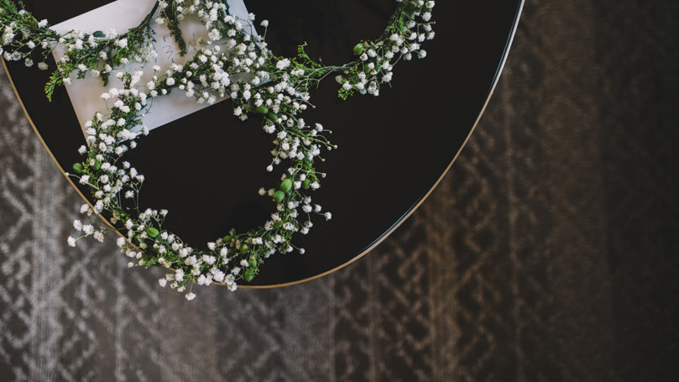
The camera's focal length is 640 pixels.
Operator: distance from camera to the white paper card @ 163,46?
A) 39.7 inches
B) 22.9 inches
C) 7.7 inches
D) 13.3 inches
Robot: B
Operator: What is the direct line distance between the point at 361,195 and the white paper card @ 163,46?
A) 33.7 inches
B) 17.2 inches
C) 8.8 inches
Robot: C
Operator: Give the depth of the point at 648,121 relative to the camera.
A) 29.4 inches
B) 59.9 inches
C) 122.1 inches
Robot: A
